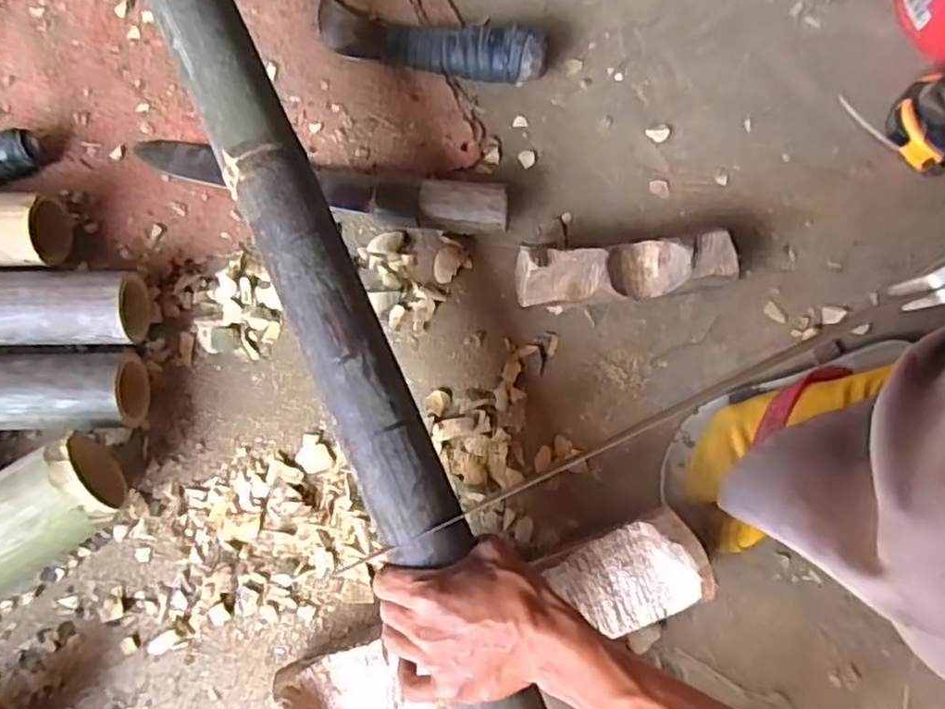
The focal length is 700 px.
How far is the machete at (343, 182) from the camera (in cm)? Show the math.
Opposite edges: (136, 157), (508, 207)
Real size ≈ 31.0 cm
Apparent size = √((508 − 136)² + (207 − 157)²) = 375 px
Depth = focal length × real size ÷ apparent size = 700 × 31.0 ÷ 375 = 57.9 cm
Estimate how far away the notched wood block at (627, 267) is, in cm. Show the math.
Opposite edges: (514, 280), (739, 260)
Real size ≈ 17.9 cm
Apparent size = √((739 − 514)² + (280 − 260)²) = 226 px
Depth = focal length × real size ÷ apparent size = 700 × 17.9 ÷ 226 = 55.4 cm
